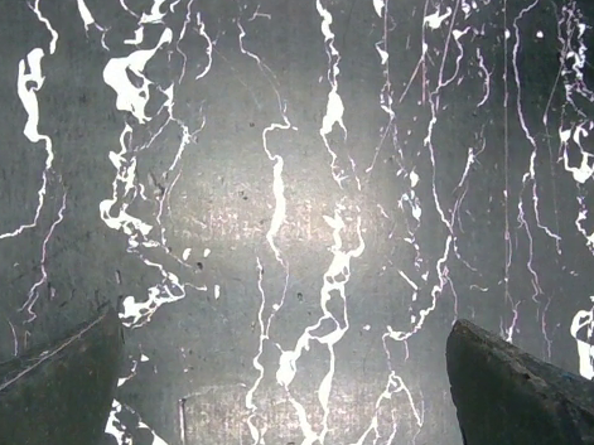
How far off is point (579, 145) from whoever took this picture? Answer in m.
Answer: approx. 0.40 m
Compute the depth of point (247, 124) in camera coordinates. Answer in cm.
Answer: approx. 34 cm
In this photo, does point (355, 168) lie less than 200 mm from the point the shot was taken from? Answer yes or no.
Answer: no
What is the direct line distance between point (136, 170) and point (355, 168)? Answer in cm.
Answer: approx. 13 cm
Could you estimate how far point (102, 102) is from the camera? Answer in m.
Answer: approx. 0.32 m
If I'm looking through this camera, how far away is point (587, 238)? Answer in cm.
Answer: approx. 39 cm
